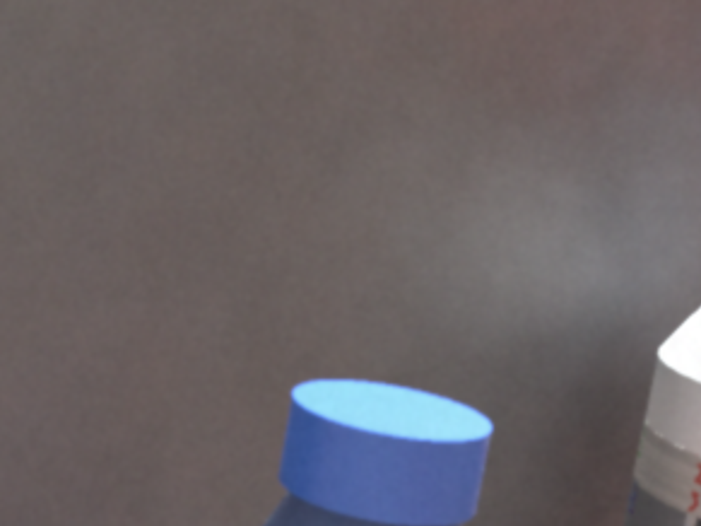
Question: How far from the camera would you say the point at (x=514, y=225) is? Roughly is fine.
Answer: 0.55 m

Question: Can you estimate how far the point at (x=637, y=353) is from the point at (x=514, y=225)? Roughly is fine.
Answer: 0.08 m

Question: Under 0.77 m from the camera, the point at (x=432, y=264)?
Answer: yes

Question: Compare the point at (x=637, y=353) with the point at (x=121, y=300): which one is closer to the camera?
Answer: the point at (x=121, y=300)

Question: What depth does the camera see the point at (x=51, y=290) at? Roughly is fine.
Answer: 0.43 m

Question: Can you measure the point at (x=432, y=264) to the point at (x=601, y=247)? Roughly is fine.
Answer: 0.07 m

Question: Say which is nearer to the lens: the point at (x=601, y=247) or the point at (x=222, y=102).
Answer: the point at (x=222, y=102)

